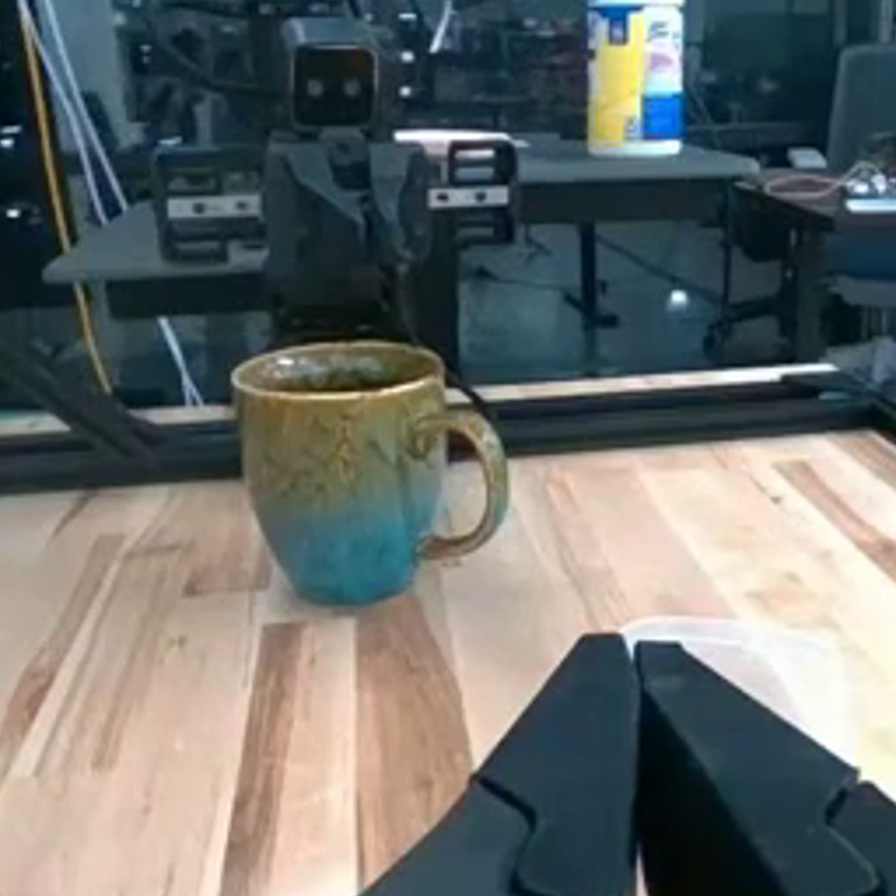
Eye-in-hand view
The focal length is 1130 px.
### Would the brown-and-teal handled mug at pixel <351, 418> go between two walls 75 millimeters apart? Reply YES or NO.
NO

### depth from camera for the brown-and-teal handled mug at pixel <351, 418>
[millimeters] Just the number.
502

